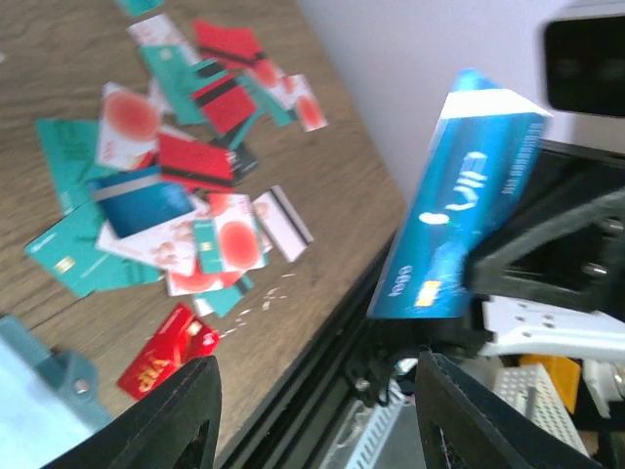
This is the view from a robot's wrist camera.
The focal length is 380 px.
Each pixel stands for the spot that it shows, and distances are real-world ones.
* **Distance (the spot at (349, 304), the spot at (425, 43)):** 17.4 in
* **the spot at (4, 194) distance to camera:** 10.9 in
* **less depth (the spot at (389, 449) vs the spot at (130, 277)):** the spot at (130, 277)
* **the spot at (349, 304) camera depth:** 20.5 in
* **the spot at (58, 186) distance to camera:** 11.9 in
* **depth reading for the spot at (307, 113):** 22.5 in
